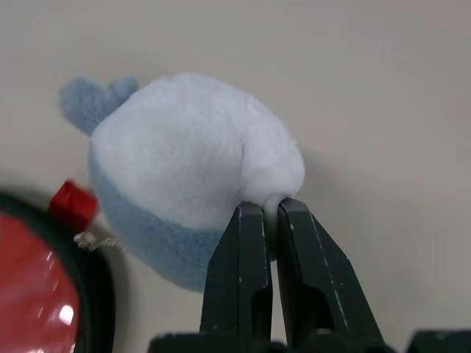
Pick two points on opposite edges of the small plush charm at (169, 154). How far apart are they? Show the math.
Actual size ≈ 7.6 cm
Opposite edges: (104, 214), (240, 90)
Size in the image = √((240 − 104)² + (214 − 90)²) = 184 px
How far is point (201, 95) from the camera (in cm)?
11.5
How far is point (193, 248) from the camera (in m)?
0.104
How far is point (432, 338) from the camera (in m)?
0.050
